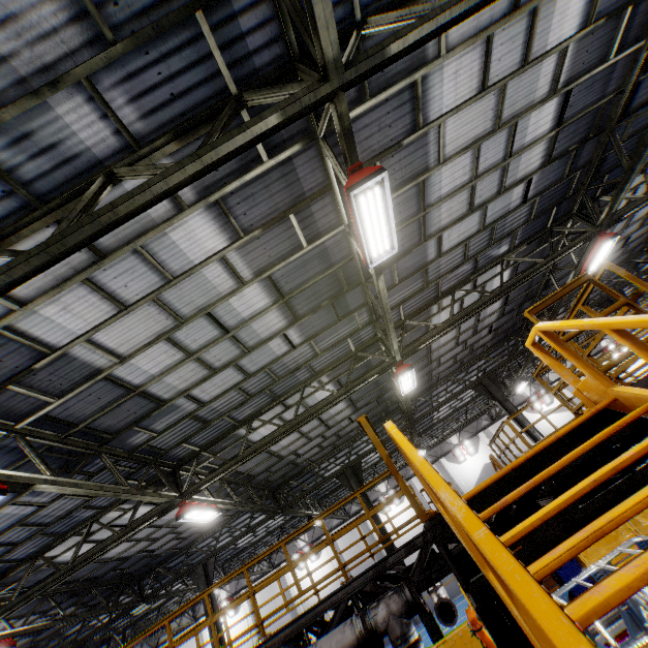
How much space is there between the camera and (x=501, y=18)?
17.4 feet

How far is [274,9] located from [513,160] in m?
6.41

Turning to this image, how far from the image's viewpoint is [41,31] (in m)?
3.24

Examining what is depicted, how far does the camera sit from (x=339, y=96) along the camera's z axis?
383 cm

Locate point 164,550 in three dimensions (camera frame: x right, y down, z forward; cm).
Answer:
(-738, 1050, 1539)

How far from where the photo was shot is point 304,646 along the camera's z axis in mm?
6409

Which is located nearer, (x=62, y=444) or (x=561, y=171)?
(x=62, y=444)

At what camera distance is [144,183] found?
3.67m

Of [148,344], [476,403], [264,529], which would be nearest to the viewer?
[148,344]

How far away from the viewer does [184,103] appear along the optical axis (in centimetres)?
416

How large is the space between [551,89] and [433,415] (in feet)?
60.4

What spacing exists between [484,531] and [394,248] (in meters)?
4.70

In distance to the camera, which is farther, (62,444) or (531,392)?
(531,392)

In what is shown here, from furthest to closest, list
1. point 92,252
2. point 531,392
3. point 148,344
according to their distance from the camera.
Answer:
point 531,392
point 148,344
point 92,252

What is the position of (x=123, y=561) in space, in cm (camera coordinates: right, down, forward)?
(-839, 995, 1389)

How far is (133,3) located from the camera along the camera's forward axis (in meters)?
3.39

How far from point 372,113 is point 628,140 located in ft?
29.8

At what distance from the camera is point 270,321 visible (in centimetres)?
779

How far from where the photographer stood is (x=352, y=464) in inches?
629

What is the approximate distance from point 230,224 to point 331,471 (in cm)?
1739

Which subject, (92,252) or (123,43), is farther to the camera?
(92,252)

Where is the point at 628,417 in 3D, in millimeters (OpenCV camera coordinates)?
(2757, 841, 2998)

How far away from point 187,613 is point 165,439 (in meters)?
28.5
